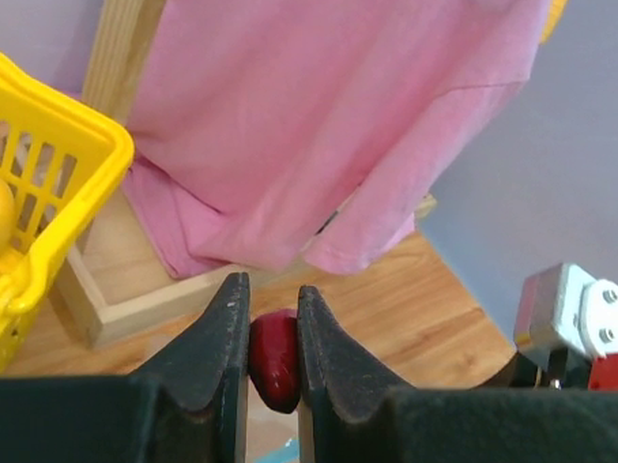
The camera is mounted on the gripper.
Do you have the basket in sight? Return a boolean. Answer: True
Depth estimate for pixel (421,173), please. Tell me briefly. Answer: Roughly 402mm from the viewpoint.
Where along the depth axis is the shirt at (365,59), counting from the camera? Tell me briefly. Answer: Maybe 421mm.
